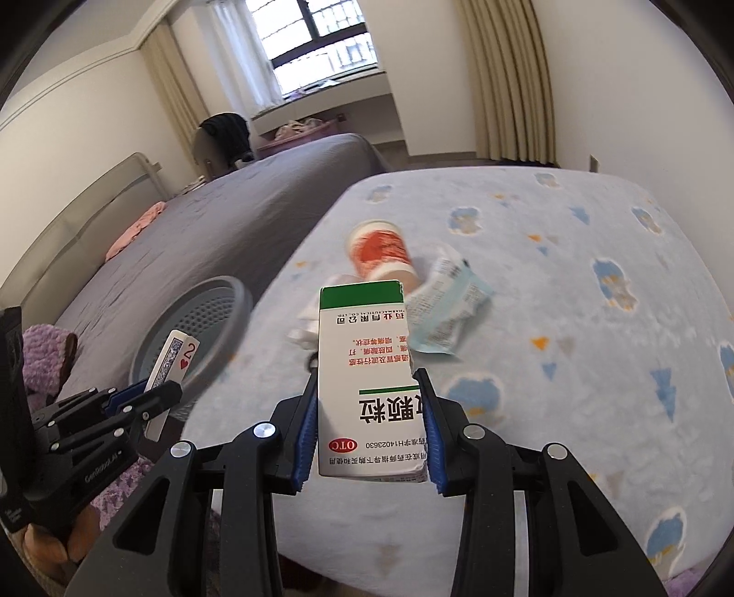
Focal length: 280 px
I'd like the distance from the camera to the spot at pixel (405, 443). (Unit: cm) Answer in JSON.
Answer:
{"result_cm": 8.6}
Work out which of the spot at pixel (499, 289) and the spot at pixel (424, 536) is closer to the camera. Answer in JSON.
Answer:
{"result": "spot at pixel (424, 536)"}
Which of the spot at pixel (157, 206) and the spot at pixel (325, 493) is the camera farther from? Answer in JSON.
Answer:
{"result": "spot at pixel (157, 206)"}
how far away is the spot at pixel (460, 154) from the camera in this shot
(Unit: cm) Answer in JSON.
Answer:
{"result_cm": 169.6}
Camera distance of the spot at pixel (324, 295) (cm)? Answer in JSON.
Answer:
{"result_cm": 11.7}
